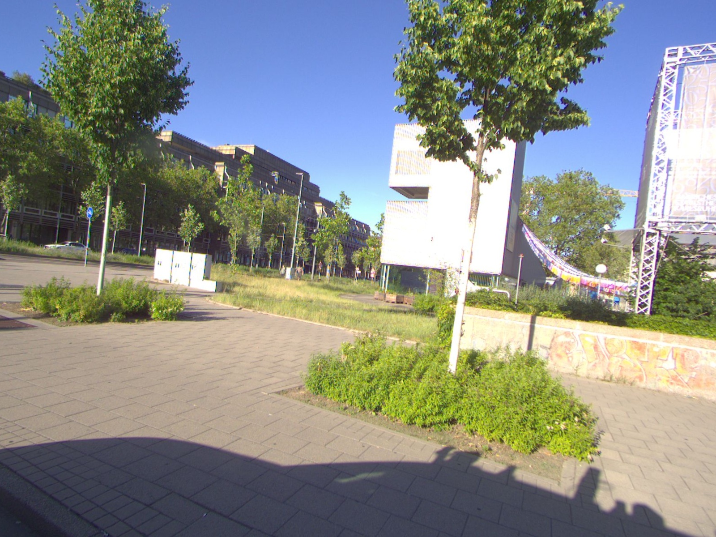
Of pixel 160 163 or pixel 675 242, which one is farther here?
pixel 675 242

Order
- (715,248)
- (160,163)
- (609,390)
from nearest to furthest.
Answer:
1. (609,390)
2. (160,163)
3. (715,248)

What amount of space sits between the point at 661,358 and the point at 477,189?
482 cm

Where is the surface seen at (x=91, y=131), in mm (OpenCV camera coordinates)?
(-4987, -2463, 8134)

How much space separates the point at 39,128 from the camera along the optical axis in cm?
5223

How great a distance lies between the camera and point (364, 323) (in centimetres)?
1082

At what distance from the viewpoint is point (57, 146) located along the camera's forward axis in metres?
51.5

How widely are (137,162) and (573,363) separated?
30.0ft

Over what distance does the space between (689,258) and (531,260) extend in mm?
31661

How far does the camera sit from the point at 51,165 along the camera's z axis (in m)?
53.3

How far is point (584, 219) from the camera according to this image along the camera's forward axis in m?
67.7

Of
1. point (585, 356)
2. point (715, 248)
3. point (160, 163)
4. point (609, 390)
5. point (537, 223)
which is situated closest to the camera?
point (609, 390)

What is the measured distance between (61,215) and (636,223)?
72.0 m

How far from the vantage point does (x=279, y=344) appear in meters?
7.57

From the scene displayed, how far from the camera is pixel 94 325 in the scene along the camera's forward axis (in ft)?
24.0

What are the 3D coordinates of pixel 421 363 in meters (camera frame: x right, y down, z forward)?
(0.85, 1.24, 6.00)

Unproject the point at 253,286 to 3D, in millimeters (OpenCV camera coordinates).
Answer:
(-5359, 874, 22300)

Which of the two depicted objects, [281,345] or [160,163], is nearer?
[281,345]

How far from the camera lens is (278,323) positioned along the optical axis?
9.86 meters

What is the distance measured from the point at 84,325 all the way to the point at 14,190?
39.1 meters

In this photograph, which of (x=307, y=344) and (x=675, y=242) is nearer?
(x=307, y=344)

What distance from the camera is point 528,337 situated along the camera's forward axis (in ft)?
27.8

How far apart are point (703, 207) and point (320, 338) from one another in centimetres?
1156
